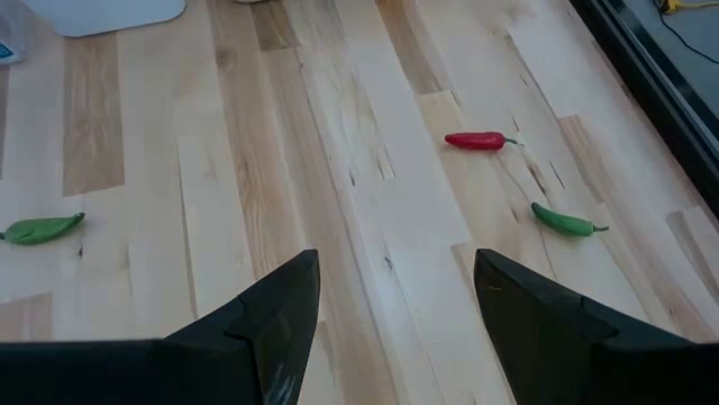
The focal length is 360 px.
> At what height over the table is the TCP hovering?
17.1 cm
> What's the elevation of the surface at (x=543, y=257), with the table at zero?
0.0 cm
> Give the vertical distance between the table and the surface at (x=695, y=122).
1.7 cm
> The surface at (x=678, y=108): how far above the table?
1.7 cm
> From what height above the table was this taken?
27.8 cm
